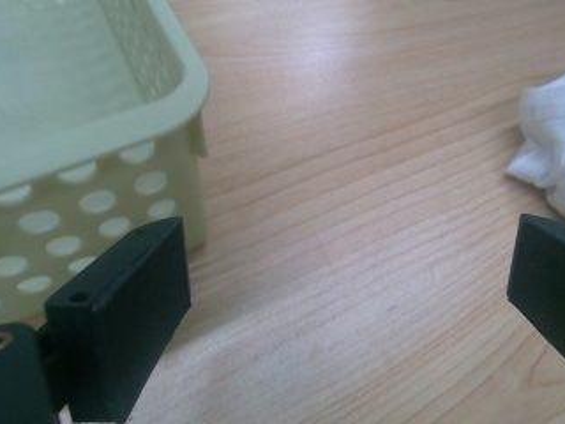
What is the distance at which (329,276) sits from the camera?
0.162 m

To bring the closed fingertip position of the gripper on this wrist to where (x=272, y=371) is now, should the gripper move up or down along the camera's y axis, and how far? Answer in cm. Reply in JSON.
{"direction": "down", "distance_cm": 5.1}

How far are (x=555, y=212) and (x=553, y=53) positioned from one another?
0.150 meters

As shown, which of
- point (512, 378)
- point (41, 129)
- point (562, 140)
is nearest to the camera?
point (512, 378)

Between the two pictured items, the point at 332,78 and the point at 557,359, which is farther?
the point at 332,78

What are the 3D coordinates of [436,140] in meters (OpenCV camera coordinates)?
(0.086, -0.040, 0.208)

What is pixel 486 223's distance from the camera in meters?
0.180

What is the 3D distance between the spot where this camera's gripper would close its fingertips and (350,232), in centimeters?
6.3

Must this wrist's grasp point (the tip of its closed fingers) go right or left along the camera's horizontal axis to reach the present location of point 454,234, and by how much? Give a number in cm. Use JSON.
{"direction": "right", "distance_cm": 6.4}

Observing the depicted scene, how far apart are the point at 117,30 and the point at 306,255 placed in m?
0.171

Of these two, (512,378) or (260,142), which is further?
(260,142)

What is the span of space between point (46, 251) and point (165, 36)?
0.073 metres

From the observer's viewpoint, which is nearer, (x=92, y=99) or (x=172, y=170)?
(x=172, y=170)

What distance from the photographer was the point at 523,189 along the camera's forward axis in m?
0.191

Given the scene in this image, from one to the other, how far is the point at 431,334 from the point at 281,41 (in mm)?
198

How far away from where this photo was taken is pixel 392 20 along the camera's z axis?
0.889 ft

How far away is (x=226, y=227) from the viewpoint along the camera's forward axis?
6.80 inches

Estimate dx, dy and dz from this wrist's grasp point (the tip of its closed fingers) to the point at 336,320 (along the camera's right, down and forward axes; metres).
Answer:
(0.004, 0.036, 0.039)

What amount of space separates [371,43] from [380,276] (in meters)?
0.170

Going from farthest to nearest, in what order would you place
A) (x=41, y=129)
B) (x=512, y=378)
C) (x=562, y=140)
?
(x=41, y=129)
(x=562, y=140)
(x=512, y=378)

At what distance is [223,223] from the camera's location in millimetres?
173

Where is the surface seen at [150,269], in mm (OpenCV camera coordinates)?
(-26, 11, 78)

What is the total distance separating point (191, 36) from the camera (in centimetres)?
24.7

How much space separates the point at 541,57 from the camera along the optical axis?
10.15 inches

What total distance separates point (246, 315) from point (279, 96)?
0.128 m

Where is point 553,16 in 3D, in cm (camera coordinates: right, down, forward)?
(21.6, -15.6, 28.8)

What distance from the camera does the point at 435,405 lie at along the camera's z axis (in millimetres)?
136
